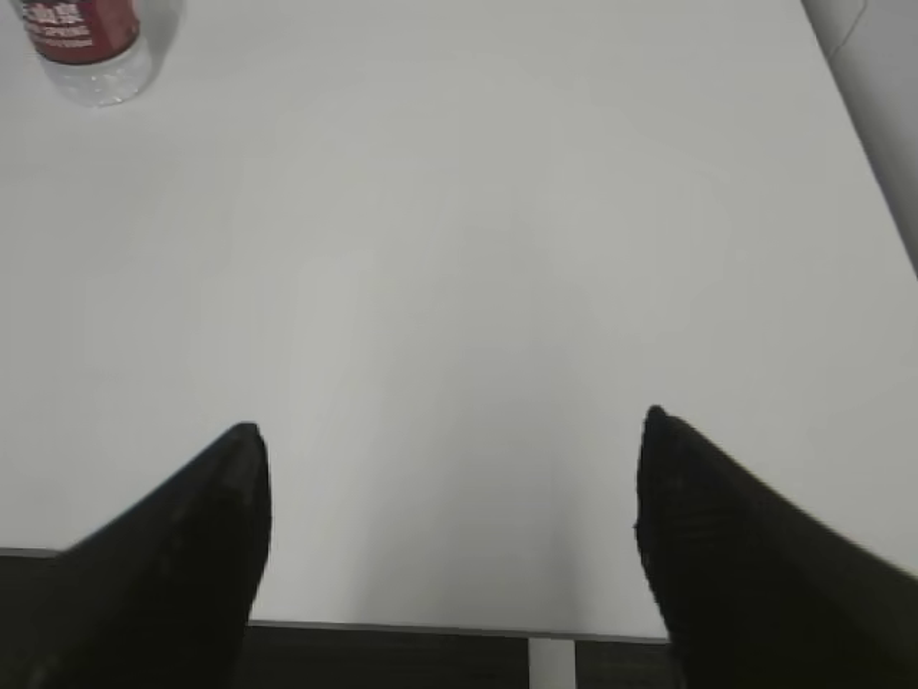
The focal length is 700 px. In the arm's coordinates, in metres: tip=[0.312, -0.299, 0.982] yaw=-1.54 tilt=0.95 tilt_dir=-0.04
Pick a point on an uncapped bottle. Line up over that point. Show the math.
Uncapped bottle: pixel (86, 43)
Going straight down, the gripper lands at: (405, 622)
Gap right in the image ≈ -0.197 m
Gap up in the image ≈ 0.323 m
Image right, in the arm's axes = (cos(yaw), sin(yaw)) = (cos(-1.54), sin(-1.54)) = (0.031, -1.000)
Image up, in the arm's axes = (-sin(yaw), cos(yaw)) = (1.000, 0.031)
Move = gap right × image right + gap up × image up = -0.197 × (0.031, -1.000) + 0.323 × (1.000, 0.031) = (0.317, 0.207) m
Goal = tip + move = (0.312, -0.299) + (0.317, 0.207) = (0.629, -0.092) m
Distance to move = √(0.317² + 0.207²) = 0.379 m
Lined up before moving (within 0.02 m)? 0.379 ≥ 0.02, so no
